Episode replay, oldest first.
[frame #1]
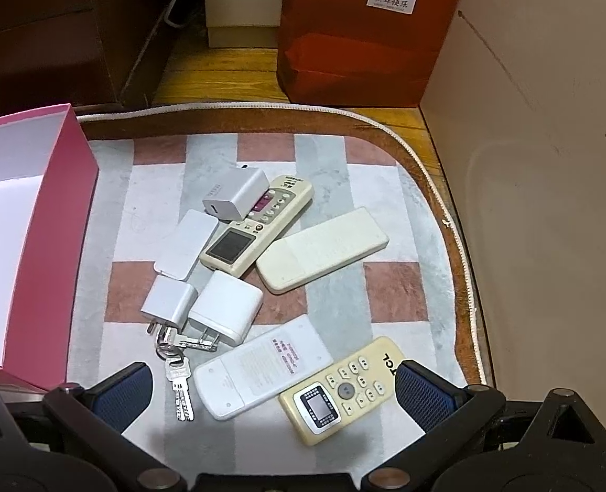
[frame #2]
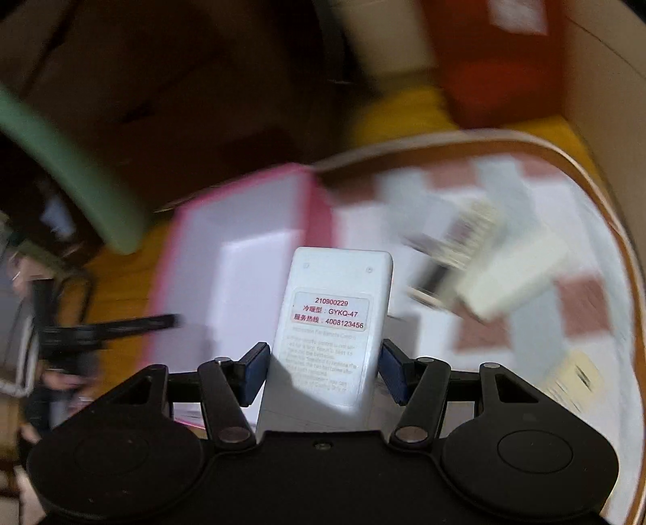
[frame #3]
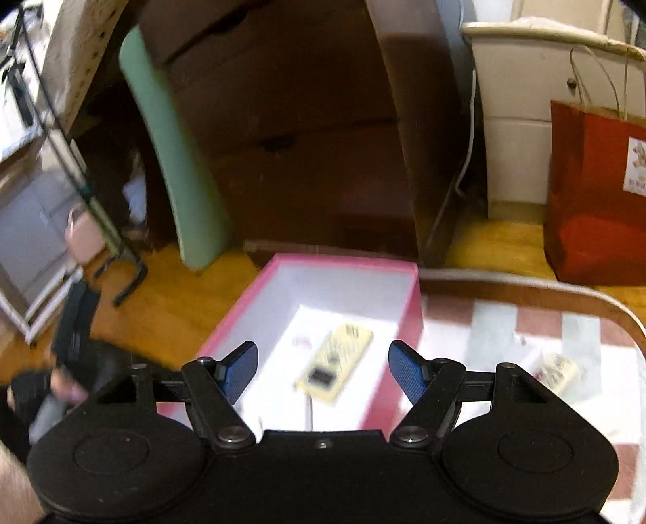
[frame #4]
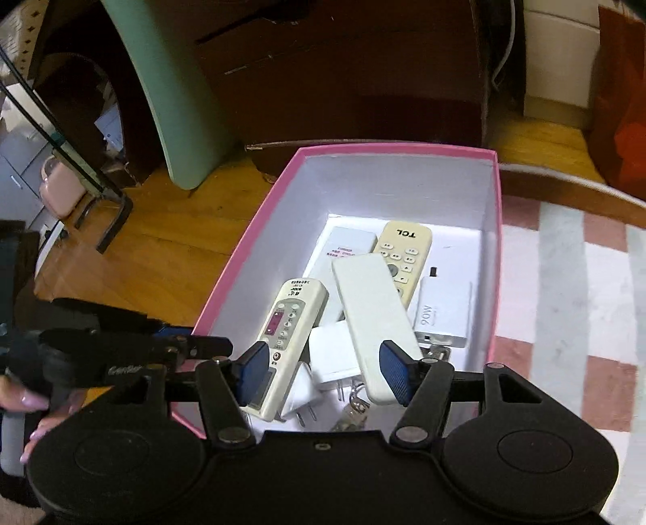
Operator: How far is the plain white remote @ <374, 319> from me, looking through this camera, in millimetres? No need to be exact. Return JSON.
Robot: {"answer_mm": 248}
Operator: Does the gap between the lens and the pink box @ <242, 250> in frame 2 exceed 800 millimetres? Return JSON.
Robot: {"answer": false}
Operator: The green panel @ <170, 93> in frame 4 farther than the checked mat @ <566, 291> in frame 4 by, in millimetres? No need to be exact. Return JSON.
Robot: {"answer_mm": 160}
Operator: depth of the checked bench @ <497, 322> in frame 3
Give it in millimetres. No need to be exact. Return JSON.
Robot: {"answer_mm": 347}
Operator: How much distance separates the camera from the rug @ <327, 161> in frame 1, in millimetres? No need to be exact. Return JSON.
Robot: {"answer_mm": 476}
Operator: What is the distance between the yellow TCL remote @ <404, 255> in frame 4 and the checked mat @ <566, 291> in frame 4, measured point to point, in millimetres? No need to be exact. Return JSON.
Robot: {"answer_mm": 181}
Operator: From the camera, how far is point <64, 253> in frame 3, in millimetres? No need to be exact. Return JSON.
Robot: {"answer_mm": 1087}
